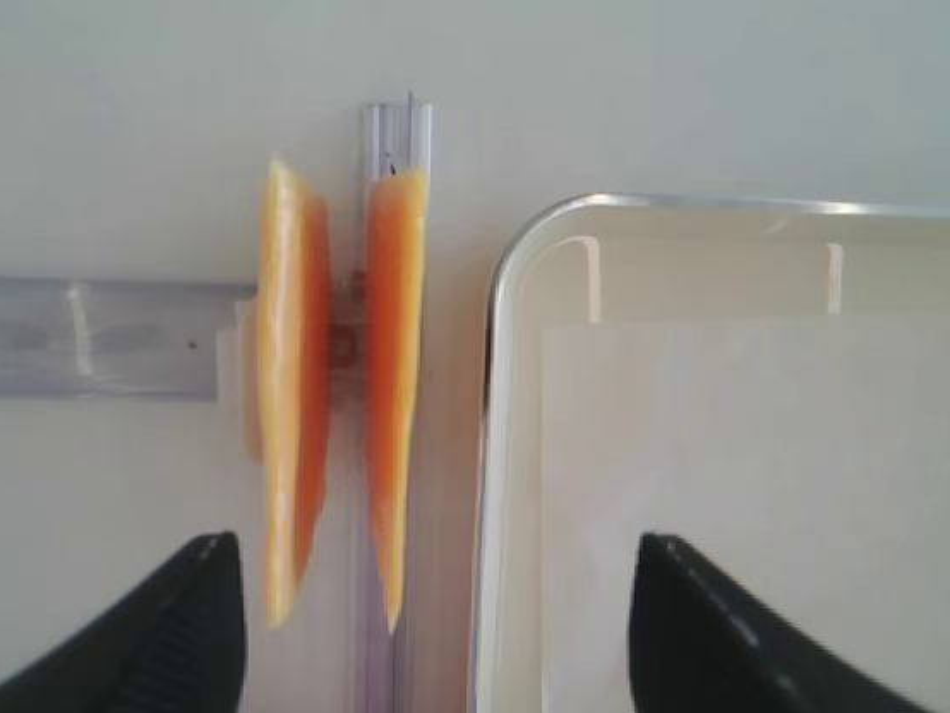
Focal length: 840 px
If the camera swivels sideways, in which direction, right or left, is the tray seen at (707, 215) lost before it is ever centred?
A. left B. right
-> A. left
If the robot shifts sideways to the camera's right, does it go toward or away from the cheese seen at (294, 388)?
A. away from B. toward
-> A. away from
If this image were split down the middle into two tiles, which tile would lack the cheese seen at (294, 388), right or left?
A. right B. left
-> A. right
